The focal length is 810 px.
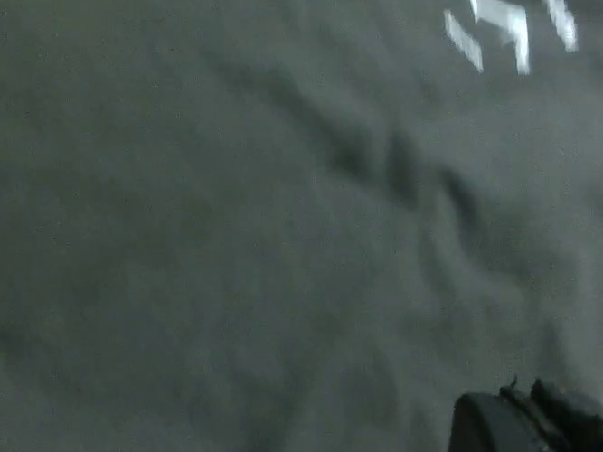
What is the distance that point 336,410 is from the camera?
0.31m

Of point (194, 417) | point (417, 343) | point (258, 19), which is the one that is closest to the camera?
point (194, 417)

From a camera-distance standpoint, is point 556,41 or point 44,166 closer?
point 44,166

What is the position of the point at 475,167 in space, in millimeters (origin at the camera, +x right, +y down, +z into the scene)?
(80, -27, 391)

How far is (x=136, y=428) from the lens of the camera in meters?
0.28

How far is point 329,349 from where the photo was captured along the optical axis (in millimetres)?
323

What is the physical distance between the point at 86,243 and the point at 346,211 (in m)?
0.11

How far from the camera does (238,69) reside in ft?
1.21

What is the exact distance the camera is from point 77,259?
303 millimetres

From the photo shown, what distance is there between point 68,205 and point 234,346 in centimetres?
8.5

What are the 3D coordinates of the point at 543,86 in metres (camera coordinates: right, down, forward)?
(0.121, -0.070, 0.432)

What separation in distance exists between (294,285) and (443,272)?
68mm

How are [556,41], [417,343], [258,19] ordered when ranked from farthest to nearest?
[556,41] > [258,19] > [417,343]

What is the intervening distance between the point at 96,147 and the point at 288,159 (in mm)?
83

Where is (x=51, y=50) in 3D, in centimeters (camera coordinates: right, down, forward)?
(-10.6, -7.5, 34.1)

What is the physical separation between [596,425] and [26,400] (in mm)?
213

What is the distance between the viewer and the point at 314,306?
1.079 feet

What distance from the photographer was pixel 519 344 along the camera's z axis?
1.162 ft

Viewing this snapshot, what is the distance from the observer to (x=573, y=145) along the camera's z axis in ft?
1.38

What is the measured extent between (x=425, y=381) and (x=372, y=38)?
0.564 ft

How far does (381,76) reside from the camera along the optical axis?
1.306 ft

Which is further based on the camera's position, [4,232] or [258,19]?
[258,19]

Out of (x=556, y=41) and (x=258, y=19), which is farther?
(x=556, y=41)
